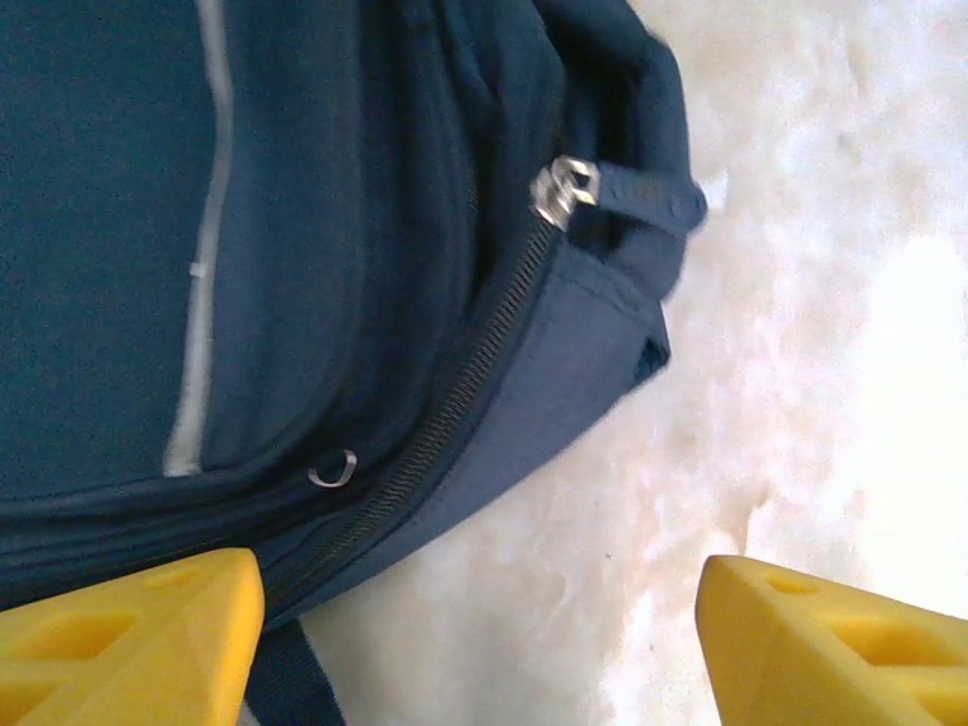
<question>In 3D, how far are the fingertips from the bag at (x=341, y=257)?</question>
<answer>102 millimetres</answer>
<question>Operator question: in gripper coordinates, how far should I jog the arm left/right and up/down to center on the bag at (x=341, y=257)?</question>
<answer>left: 38 millimetres; up: 27 millimetres</answer>
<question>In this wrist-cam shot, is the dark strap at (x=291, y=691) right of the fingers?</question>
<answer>no</answer>
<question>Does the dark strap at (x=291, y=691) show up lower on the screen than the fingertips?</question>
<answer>yes</answer>
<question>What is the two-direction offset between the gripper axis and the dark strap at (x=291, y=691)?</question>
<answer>left: 58 millimetres; down: 99 millimetres</answer>
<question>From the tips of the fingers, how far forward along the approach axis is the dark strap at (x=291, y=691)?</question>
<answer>51 millimetres</answer>
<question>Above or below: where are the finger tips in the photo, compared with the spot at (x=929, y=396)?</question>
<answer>below</answer>
